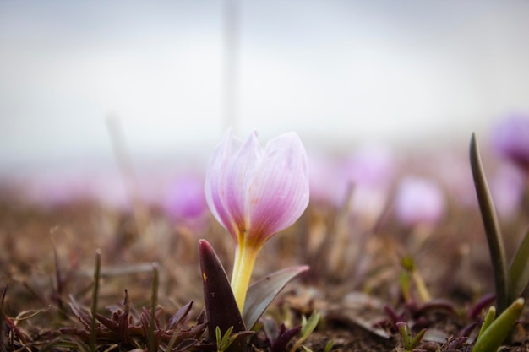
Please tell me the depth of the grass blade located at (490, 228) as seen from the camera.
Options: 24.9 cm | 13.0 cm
24.9 cm
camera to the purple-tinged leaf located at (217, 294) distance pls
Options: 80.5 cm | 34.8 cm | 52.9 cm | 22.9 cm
22.9 cm
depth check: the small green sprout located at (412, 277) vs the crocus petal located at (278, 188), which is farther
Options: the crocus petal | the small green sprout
the small green sprout
